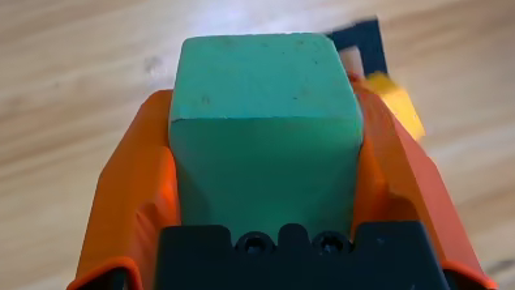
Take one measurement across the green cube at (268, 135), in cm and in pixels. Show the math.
Real size ≈ 4.1 cm
Edge pixels: (170, 139), (362, 133)
Size in pixels = √((362 - 170)² + (139 - 133)²) = 192 px
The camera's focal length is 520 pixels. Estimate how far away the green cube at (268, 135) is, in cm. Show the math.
Depth = focal length × real size / size in pixels = 520 × 4.1 / 192 = 11.1 cm
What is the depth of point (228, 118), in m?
0.107
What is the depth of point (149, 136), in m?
0.115
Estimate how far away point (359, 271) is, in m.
0.073
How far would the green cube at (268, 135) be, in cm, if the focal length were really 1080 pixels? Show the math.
Depth = focal length × real size / size in pixels = 1080 × 4.1 / 192 = 23.1 cm
